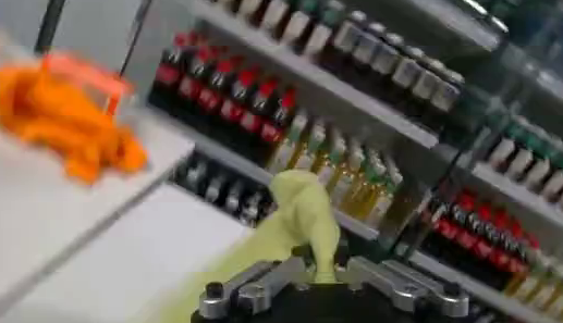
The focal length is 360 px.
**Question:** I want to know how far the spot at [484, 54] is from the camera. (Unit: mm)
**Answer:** 1098 mm

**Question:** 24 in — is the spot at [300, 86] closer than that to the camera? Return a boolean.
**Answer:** False

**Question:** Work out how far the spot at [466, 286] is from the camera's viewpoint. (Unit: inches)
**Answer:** 47.5 in

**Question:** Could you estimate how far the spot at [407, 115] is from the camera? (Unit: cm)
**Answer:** 113.8 cm

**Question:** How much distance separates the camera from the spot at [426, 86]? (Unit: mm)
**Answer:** 1100 mm

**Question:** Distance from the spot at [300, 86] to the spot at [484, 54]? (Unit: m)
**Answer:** 0.631 m

